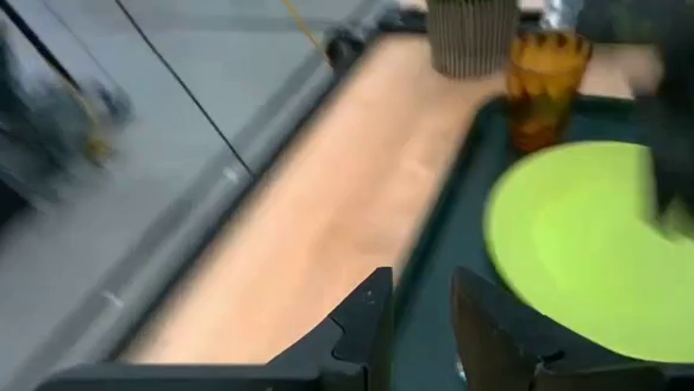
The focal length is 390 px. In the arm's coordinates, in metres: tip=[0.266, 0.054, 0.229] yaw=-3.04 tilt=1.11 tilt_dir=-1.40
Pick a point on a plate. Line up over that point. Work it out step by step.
Plate: at (595, 255)
Spot straight below the gripper: below the image
Offset right in the image ≈ 0.161 m
Offset up in the image ≈ 0.167 m
Image right, in the arm's axes = (cos(yaw), sin(yaw)) = (cos(-3.04), sin(-3.04)) = (-0.995, -0.101)
Image up, in the arm's axes = (-sin(yaw), cos(yaw)) = (0.101, -0.995)
Move = offset right × image right + offset up × image up = 0.161 × (-0.995, -0.101) + 0.167 × (0.101, -0.995) = (-0.143, -0.182) m
Goal = tip + move = (0.266, 0.054) + (-0.143, -0.182) = (0.123, -0.128) m
Length of the move = √((-0.143)² + (-0.182)²) = 0.231 m
Already lined up (within 0.02 m)? 0.231 ≥ 0.02, so no
